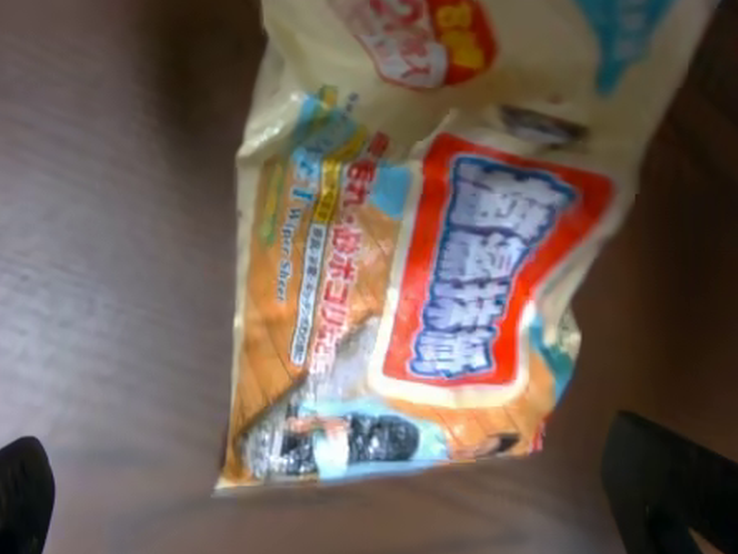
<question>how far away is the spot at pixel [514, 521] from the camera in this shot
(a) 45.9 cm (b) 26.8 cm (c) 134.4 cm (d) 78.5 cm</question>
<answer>b</answer>
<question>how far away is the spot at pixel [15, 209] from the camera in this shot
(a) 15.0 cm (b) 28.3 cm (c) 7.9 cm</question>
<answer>a</answer>
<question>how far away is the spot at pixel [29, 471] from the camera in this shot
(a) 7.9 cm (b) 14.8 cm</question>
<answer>a</answer>
